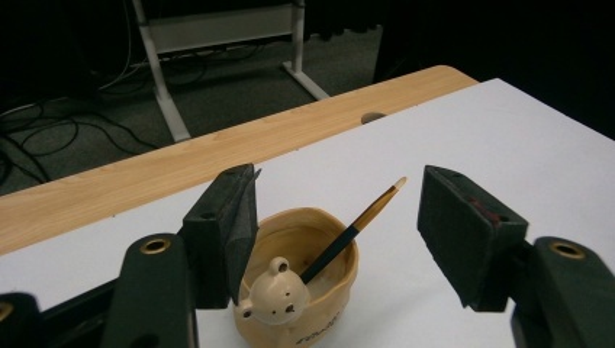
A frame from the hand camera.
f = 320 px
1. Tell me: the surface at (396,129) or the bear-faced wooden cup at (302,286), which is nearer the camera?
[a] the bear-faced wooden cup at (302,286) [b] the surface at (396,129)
a
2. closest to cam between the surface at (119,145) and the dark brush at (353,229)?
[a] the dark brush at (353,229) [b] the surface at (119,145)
a
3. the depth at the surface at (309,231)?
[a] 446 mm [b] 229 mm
b
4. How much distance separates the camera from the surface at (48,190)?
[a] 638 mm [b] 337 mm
b
